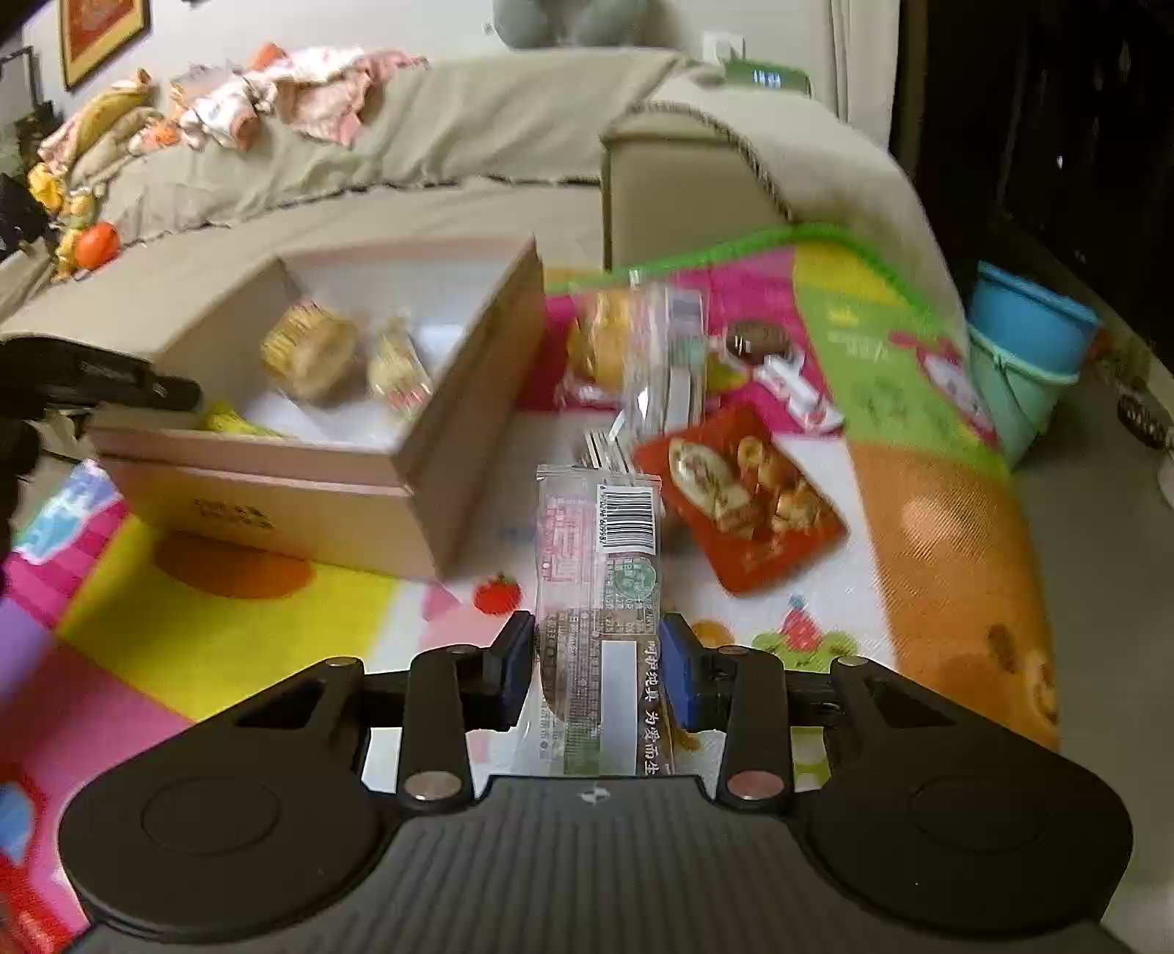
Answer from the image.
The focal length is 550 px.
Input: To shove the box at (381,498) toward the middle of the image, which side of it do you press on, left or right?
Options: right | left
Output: left
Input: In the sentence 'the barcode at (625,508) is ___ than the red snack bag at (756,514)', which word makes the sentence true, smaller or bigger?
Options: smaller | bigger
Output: smaller
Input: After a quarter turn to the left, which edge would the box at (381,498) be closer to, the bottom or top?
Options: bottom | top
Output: bottom
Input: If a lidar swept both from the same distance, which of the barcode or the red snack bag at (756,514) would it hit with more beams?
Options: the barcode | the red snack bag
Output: the red snack bag
